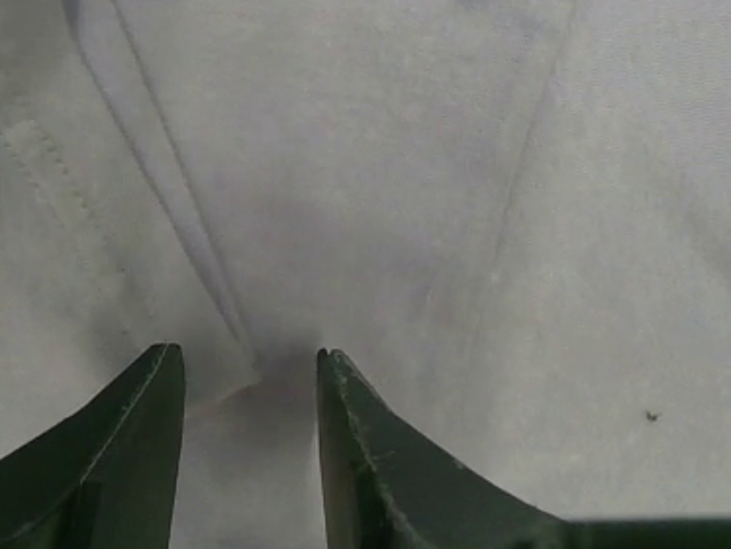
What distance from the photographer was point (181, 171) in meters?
0.146

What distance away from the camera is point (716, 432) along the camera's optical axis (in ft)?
0.601

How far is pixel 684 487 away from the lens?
7.35 inches

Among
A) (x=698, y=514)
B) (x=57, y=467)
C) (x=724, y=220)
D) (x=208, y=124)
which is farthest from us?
(x=698, y=514)

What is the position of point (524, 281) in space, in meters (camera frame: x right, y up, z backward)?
(0.033, -0.001, -0.165)

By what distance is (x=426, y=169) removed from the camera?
0.154 metres

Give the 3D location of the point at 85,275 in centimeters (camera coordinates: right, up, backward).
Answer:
(-5.6, 0.0, -14.9)

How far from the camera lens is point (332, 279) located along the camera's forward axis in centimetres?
15.8

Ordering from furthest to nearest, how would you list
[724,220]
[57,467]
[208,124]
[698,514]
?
[698,514] → [724,220] → [208,124] → [57,467]

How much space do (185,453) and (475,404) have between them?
0.064 m

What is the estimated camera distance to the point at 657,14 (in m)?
0.153

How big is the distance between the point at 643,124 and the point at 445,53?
44 millimetres

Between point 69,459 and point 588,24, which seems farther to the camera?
point 588,24

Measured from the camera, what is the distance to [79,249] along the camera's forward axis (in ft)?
0.483

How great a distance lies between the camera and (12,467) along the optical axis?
8.5 cm

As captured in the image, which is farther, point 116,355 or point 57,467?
point 116,355

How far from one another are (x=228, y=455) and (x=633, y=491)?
94 millimetres

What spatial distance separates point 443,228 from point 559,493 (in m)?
0.070

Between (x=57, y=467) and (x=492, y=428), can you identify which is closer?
(x=57, y=467)

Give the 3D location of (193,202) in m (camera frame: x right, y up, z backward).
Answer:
(-0.034, 0.014, -0.148)

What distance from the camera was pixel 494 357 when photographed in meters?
0.169

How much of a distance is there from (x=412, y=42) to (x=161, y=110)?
0.050 metres

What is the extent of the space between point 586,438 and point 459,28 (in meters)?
0.095
